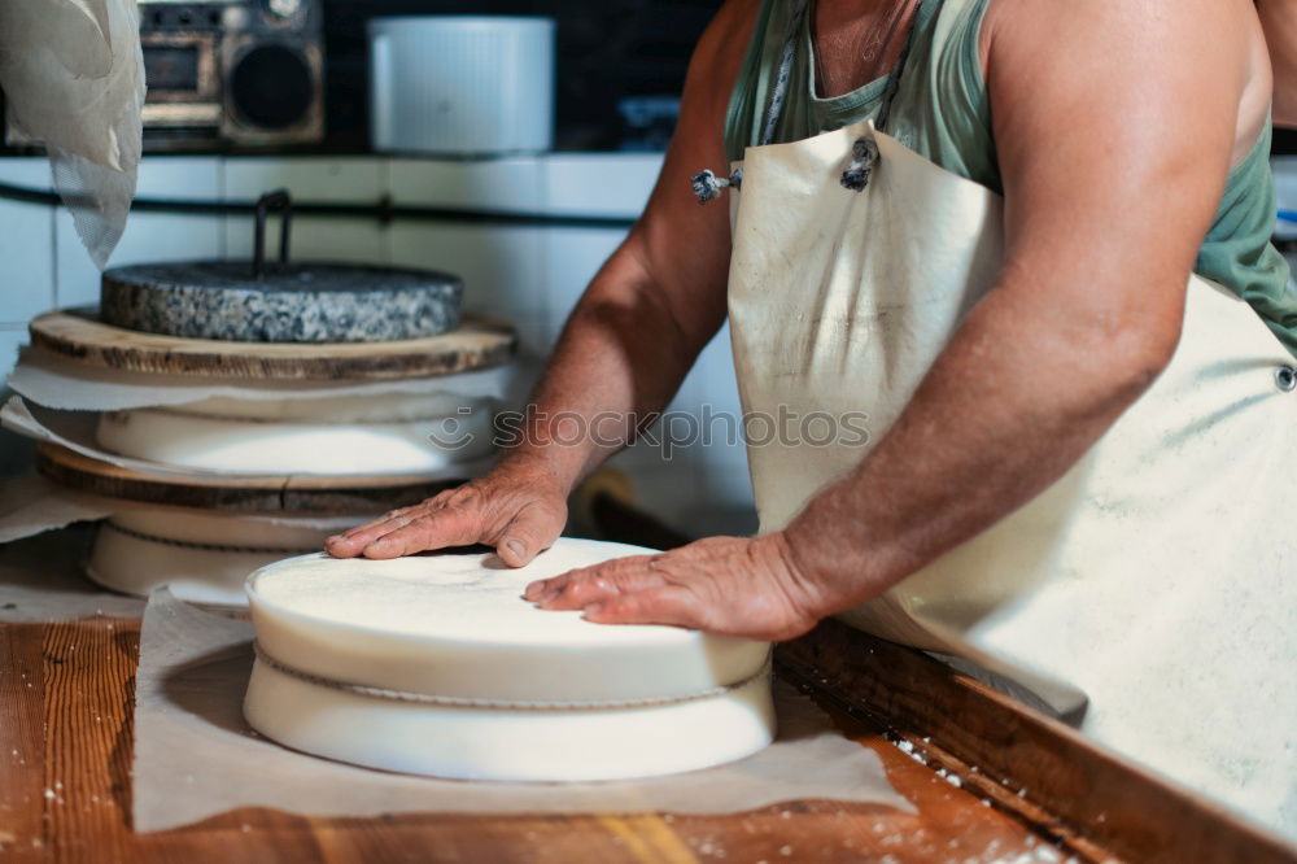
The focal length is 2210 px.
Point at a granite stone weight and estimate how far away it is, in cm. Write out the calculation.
Position in the image: (282, 302)
Edges: (100, 295), (458, 305)
Size in the image = √((458 − 100)² + (305 − 295)²) = 358 px
Actual size ≈ 30.3 cm
Depth = focal length × actual size ÷ size in the image = 2210 × 30.3 ÷ 358 = 187.0 cm
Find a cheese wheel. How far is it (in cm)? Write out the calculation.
Position in the image: (489, 675)
Edges: (260, 644), (769, 710)
Size in the image = √((769 − 260)² + (710 − 644)²) = 513 px
Actual size ≈ 32.5 cm
Depth = focal length × actual size ÷ size in the image = 2210 × 32.5 ÷ 513 = 140.0 cm
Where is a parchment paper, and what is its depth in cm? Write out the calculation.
Position in the image: (275, 777)
Edges: (139, 725), (911, 810)
Size in the image = √((911 − 139)² + (810 − 725)²) = 777 px
Actual size ≈ 49.5 cm
Depth = focal length × actual size ÷ size in the image = 2210 × 49.5 ÷ 777 = 140.8 cm
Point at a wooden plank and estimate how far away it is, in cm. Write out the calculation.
Position in the image: (275, 356)
Edges: (34, 344), (512, 356)
Size in the image = √((512 − 34)² + (356 − 344)²) = 478 px
Actual size ≈ 39.5 cm
Depth = focal length × actual size ÷ size in the image = 2210 × 39.5 ÷ 478 = 182.6 cm
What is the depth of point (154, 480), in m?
1.79
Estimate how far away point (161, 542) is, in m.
1.84
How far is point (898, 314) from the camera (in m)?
1.49
